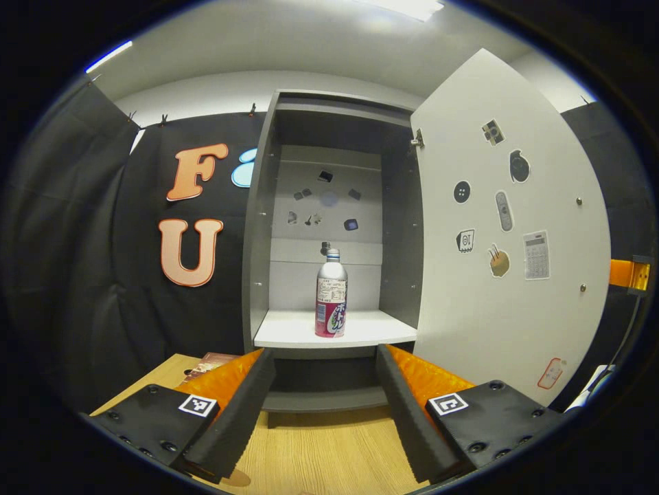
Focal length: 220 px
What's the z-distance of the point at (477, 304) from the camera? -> Close to 10.6 in.
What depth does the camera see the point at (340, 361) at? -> 24.3 in from the camera.
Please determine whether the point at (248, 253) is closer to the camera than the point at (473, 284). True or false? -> False.
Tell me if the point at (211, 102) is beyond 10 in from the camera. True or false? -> True.
